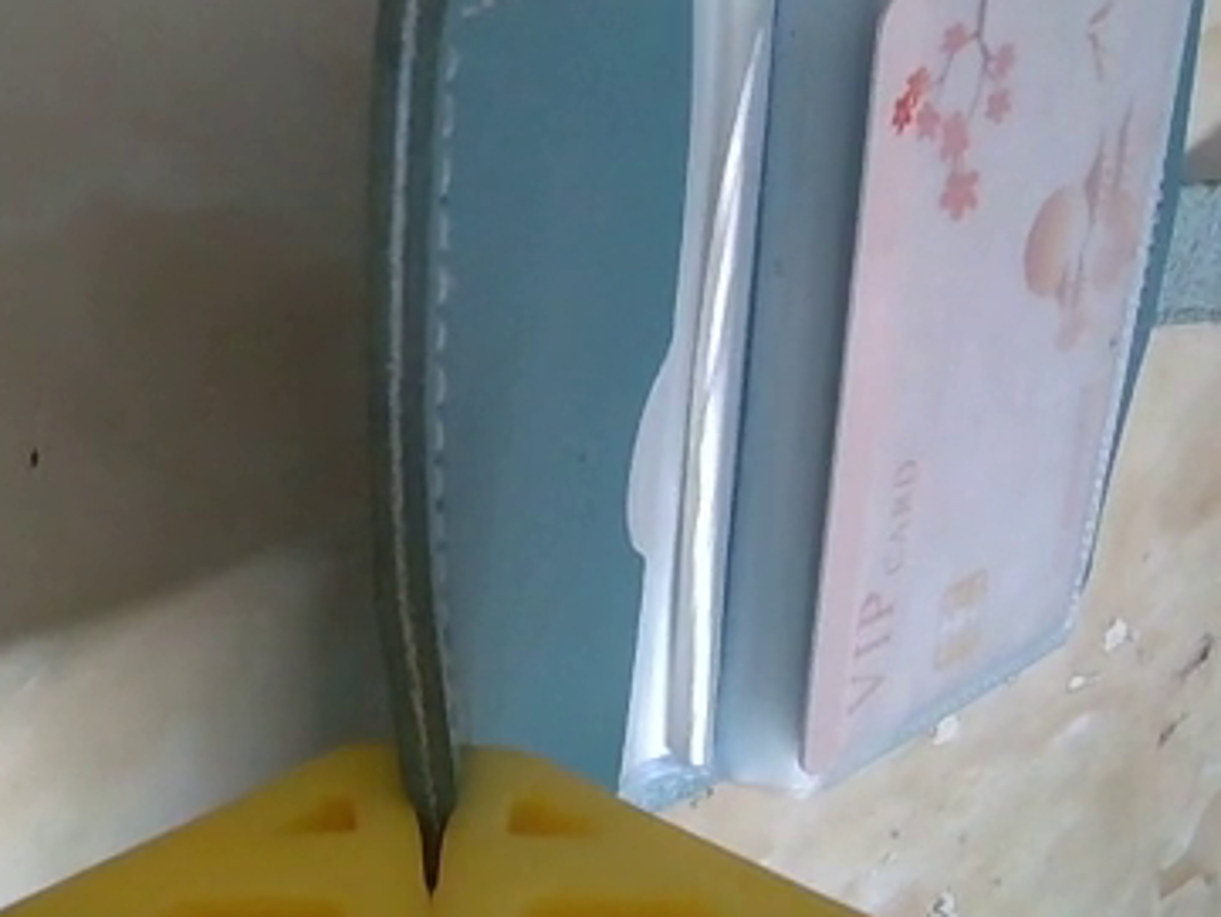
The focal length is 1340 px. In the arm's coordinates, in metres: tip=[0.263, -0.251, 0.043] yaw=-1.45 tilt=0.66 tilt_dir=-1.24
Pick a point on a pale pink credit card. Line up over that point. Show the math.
Pale pink credit card: at (985, 360)
Going straight down, the gripper lands at: (230, 645)
Error right in the picture ≈ 0.083 m
Error up in the picture ≈ 0.014 m
Picture right, in the arm's axes = (cos(yaw), sin(yaw)) = (cos(-1.45), sin(-1.45)) = (0.121, -0.993)
Picture up, in the arm's axes = (-sin(yaw), cos(yaw)) = (0.993, 0.121)
Move = error right * picture right + error up * picture up = 0.083 * (0.121, -0.993) + 0.014 * (0.993, 0.121) = (0.024, -0.081) m
Goal = tip + move = (0.263, -0.251) + (0.024, -0.081) = (0.287, -0.332) m
Distance to move = sqrt(0.024^2 + (-0.081)^2) = 0.084 m
Already lined up (within 0.02 m)? 0.084 >= 0.02, so no
